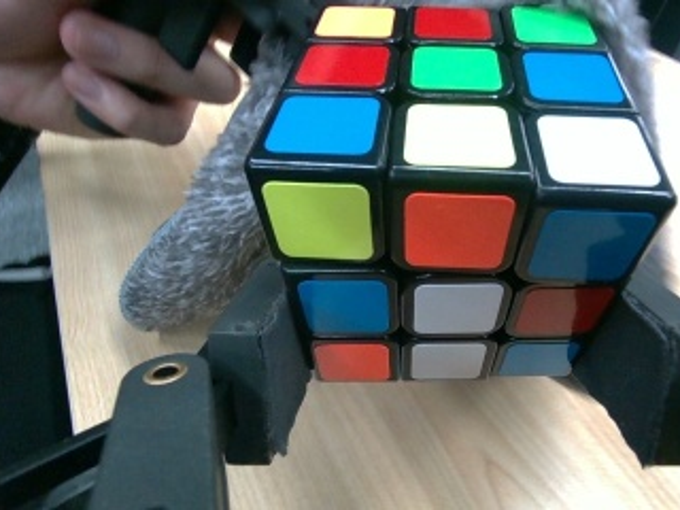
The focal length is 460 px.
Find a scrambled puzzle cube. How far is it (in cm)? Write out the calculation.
Location: (464, 194)
Endpoints: (253, 193), (672, 193)
Size in pixels = 672 - 253 = 419 px
Actual size: about 5.9 cm
Depth = focal length * actual size / size in pixels = 460 * 5.9 / 419 = 6.5 cm
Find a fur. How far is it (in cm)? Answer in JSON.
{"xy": [188, 273], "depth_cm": 16.1}
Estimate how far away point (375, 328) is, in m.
0.087
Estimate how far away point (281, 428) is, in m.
0.075
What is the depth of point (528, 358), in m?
0.094
